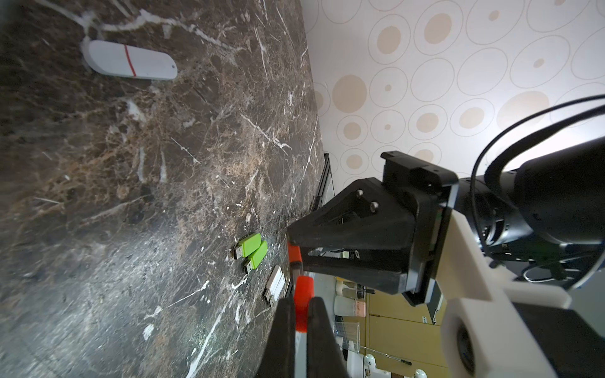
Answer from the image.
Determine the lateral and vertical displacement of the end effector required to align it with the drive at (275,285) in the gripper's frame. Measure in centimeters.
3.8 cm left, 19.1 cm down
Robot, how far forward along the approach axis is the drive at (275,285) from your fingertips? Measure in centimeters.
About 17.4 cm
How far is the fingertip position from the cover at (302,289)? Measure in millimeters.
About 8 mm
